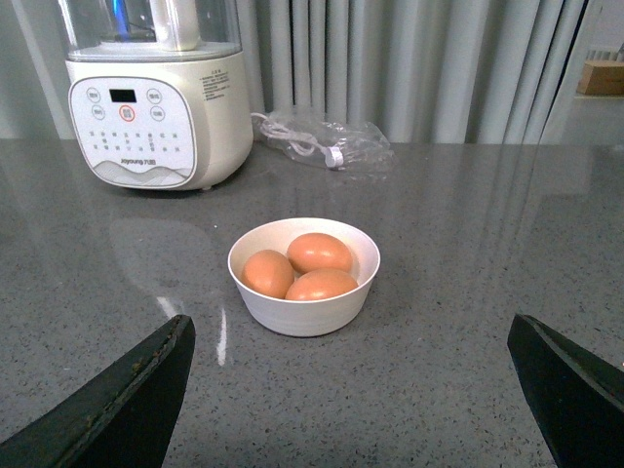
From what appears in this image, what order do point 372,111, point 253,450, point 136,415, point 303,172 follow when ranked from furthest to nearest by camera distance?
point 372,111 > point 303,172 > point 253,450 > point 136,415

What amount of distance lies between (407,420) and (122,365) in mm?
201

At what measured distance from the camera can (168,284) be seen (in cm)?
35.1

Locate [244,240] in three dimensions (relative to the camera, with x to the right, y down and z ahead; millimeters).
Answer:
(-57, 1, 324)

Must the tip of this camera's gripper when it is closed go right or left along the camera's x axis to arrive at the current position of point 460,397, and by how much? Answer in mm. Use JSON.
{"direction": "right", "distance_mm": 87}

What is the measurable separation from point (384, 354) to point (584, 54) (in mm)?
650

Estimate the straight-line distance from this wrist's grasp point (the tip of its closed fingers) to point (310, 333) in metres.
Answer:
0.19

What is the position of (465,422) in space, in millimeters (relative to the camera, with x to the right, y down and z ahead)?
(92, 110, 231)

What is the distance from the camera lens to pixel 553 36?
0.62 meters

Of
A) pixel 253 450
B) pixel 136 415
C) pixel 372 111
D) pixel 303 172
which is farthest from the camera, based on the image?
pixel 372 111

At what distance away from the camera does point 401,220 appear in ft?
1.49

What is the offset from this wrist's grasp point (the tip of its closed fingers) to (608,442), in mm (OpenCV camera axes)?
(47, 15, -29)

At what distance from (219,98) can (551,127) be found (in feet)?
1.95

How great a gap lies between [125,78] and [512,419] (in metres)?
0.47

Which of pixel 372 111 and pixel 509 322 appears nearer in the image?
pixel 509 322

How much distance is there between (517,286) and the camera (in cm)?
34.5

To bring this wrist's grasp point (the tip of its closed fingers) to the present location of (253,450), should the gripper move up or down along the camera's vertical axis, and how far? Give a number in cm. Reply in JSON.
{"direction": "down", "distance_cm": 9.7}

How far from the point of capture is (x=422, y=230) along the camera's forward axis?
43.4cm

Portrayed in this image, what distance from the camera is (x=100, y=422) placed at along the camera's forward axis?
0.06 meters

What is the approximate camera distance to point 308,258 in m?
0.33

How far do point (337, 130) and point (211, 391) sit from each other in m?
0.44

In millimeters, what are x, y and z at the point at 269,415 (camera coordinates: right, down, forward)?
(-27, 108, 237)

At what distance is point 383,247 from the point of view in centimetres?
40.3

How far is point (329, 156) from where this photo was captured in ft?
1.95

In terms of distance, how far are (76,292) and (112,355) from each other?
99 mm

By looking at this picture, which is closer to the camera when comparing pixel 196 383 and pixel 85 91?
pixel 196 383
